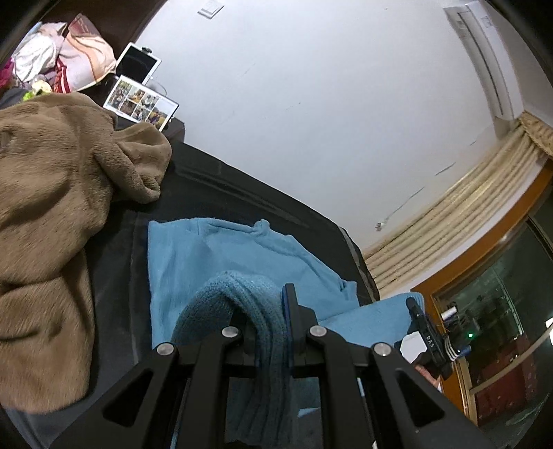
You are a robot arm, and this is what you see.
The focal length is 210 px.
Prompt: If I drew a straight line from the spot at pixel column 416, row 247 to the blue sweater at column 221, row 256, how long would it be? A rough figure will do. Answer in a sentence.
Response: The distance separating the spot at pixel column 416, row 247 and the blue sweater at column 221, row 256 is roughly 129 cm.

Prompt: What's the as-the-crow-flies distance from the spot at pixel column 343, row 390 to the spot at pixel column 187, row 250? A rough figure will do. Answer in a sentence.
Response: The real-world distance between the spot at pixel column 343, row 390 and the spot at pixel column 187, row 250 is approximately 22 cm.

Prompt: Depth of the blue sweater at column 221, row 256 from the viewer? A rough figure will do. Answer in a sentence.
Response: The camera sees the blue sweater at column 221, row 256 at a depth of 29 cm.

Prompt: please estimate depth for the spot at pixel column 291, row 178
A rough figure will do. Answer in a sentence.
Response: The camera is separated from the spot at pixel column 291, row 178 by 109 cm.

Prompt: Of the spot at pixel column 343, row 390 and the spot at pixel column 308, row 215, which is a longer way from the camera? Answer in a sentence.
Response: Of the spot at pixel column 343, row 390 and the spot at pixel column 308, row 215, the more distant from the viewpoint is the spot at pixel column 308, row 215.

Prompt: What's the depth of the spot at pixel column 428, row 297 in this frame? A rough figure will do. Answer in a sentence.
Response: The distance from the camera to the spot at pixel column 428, row 297 comes out to 103 cm.

